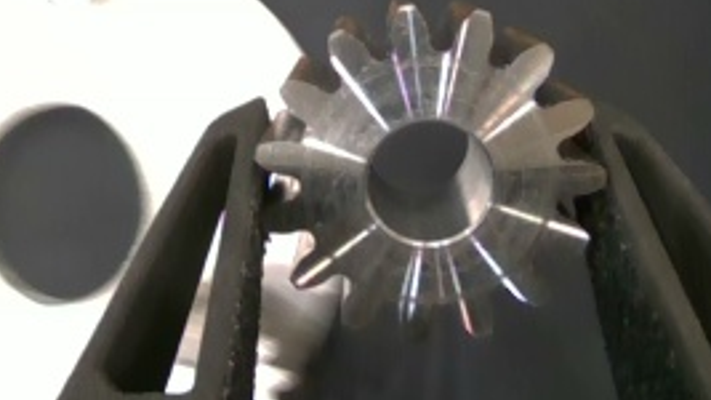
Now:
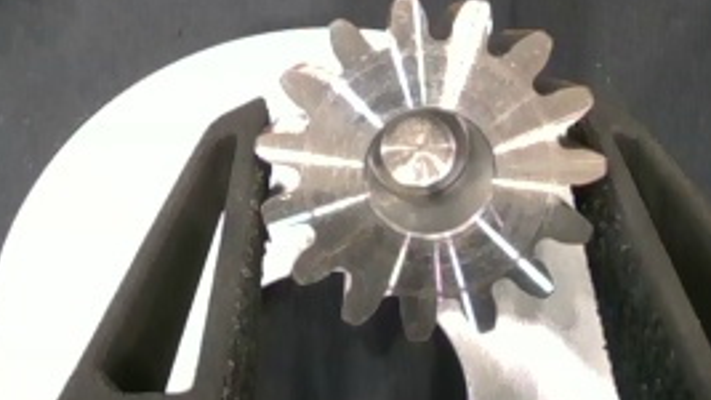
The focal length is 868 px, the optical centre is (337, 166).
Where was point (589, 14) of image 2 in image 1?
out of view
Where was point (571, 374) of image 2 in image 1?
hidden
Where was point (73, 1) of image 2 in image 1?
out of view
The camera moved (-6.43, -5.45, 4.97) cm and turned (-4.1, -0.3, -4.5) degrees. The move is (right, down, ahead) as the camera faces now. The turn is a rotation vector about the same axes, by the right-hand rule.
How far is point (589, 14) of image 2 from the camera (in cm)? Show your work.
Same point in image 1: out of view, so can't triangulate
Estimated depth ≈ 15.3 cm
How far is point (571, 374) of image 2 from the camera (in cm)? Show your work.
Same point in image 1: hidden, so can't triangulate
Estimated depth ≈ 15.3 cm
